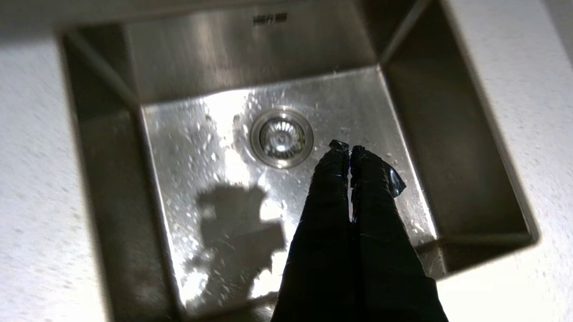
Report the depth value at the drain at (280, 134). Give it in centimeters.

62.6

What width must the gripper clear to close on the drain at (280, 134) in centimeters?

11.4

